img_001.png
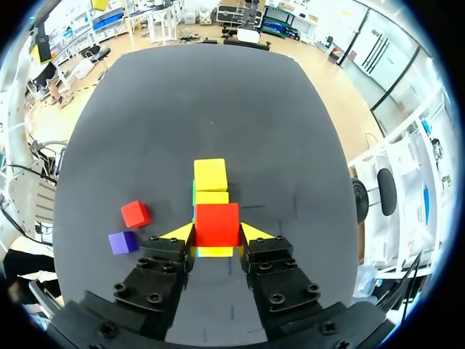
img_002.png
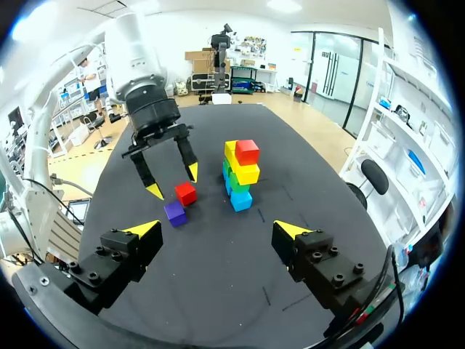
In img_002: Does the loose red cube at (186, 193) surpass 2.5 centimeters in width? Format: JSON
{"result": true}
